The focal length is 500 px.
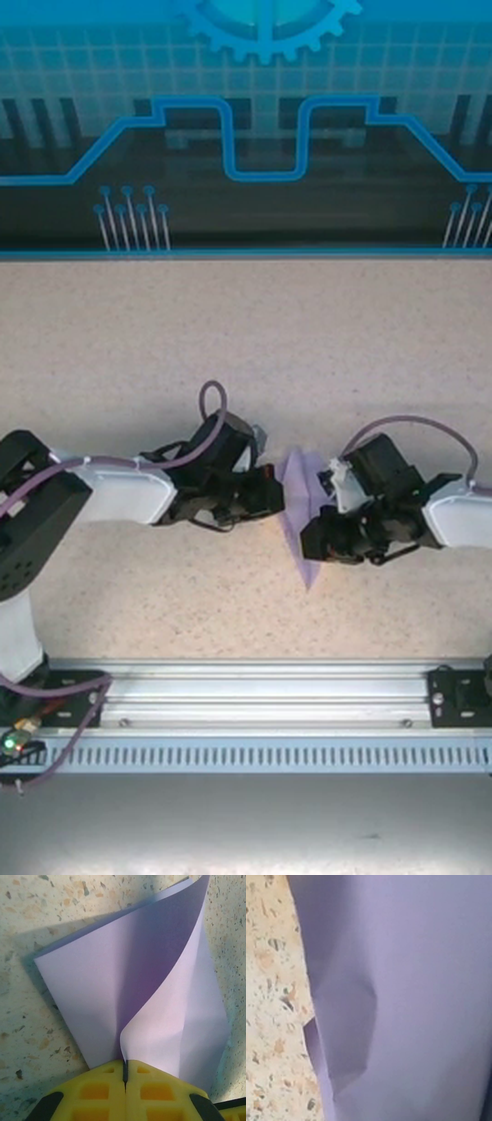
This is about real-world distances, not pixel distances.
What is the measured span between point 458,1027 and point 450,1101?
0.012 m

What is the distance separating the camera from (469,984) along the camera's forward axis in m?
0.071

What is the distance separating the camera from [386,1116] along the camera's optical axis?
83 mm

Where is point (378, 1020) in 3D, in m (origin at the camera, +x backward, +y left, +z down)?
(-0.081, -0.002, 0.004)

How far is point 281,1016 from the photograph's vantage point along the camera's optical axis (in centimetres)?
10.7

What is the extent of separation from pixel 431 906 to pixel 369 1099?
0.033m

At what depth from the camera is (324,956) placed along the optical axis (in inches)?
3.50

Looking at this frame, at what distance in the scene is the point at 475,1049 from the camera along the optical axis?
0.072 m

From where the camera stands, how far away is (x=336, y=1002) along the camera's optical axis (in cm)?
8.8

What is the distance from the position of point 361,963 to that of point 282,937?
0.027 metres

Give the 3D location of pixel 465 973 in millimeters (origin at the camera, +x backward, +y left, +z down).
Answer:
(-71, -14, -3)

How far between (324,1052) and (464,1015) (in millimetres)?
30

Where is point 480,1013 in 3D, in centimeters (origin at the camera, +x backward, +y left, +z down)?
(-7.1, -1.6, 0.2)

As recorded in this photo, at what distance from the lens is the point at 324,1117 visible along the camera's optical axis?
0.336ft

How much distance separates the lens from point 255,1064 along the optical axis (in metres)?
0.116

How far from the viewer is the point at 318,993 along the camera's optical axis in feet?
0.303

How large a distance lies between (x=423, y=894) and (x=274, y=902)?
4.0 cm
